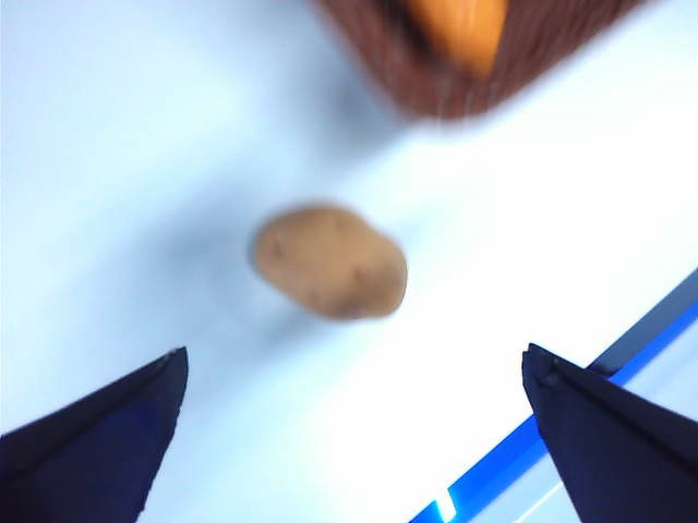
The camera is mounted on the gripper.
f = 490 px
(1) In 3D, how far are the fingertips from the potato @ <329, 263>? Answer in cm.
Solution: Approx. 13.1 centimeters.
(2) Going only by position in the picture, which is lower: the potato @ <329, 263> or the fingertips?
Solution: The fingertips.
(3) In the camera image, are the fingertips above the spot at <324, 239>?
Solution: No.
